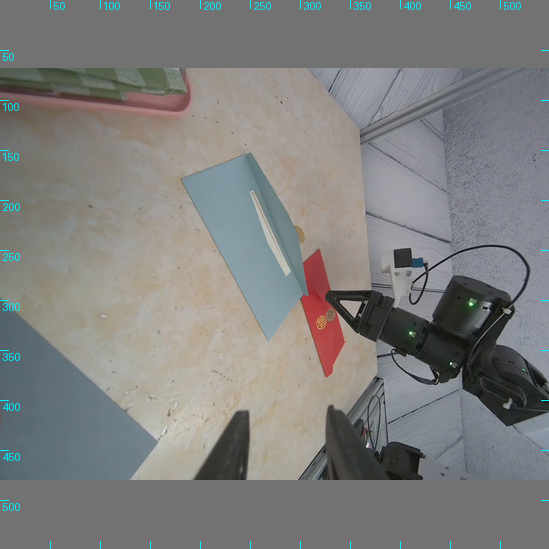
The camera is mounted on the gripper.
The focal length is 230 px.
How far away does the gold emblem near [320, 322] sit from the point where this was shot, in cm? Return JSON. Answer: {"answer_cm": 46.2}
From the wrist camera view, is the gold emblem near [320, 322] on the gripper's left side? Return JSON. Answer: {"answer": false}
